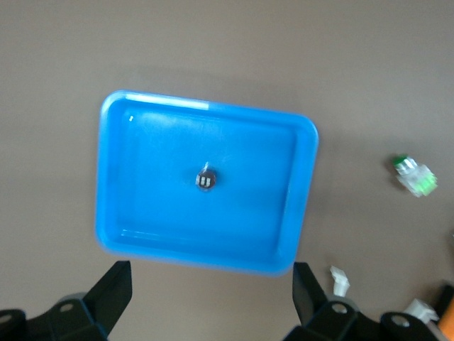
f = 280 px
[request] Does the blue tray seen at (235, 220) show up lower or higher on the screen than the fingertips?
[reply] higher
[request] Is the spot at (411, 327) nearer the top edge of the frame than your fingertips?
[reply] no
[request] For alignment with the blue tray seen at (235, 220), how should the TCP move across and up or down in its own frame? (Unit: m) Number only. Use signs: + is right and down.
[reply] 0.021, 0.045
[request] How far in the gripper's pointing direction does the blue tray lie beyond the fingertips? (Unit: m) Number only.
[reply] 0.303
